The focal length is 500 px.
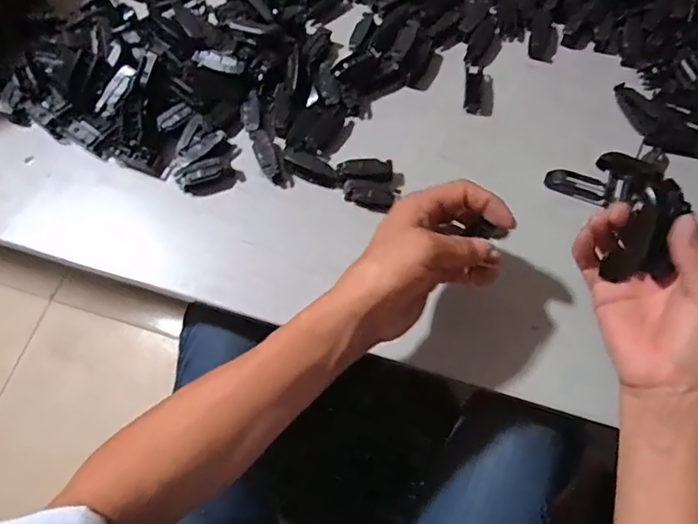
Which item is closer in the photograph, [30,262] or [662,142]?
[662,142]

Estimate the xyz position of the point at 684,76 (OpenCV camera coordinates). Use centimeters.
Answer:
(31.5, -17.4, 45.6)

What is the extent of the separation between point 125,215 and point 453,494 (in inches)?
14.75

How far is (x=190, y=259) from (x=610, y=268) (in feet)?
1.134

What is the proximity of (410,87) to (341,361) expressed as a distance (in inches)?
11.38

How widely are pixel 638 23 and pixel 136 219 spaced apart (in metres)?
0.514

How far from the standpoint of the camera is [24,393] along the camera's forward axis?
0.938 metres

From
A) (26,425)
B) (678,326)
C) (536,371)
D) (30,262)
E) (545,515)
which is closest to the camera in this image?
(678,326)

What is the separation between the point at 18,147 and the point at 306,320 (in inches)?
13.66

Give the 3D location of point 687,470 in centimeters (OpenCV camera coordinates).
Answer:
(19.9, 12.2, 28.5)

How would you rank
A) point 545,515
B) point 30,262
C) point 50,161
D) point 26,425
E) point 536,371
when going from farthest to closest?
point 30,262, point 26,425, point 50,161, point 545,515, point 536,371

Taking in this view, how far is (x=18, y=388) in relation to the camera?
3.068 ft

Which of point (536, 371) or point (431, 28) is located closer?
point (536, 371)

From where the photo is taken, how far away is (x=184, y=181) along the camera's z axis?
0.437m

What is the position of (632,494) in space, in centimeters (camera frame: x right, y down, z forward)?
(17.7, 14.4, 30.4)

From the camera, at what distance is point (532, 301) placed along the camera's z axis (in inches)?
15.96

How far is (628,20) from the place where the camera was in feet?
1.583

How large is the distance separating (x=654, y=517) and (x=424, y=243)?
0.212 metres

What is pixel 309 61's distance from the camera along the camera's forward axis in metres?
0.469

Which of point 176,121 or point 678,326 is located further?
point 176,121

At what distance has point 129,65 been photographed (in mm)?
462

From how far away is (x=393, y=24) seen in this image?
49.3 cm

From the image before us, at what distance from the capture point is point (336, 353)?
311mm
